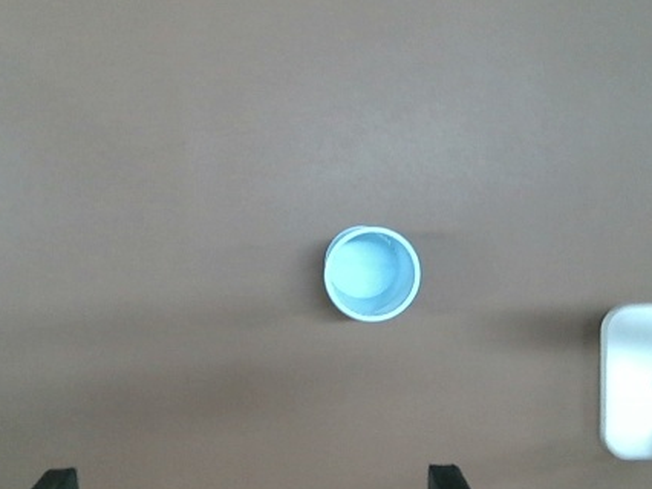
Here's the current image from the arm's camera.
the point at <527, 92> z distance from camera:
26 in
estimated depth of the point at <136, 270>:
26 in
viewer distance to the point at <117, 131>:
25 in
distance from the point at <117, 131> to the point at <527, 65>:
18 in
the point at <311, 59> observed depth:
25 in
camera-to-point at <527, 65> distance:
26 in
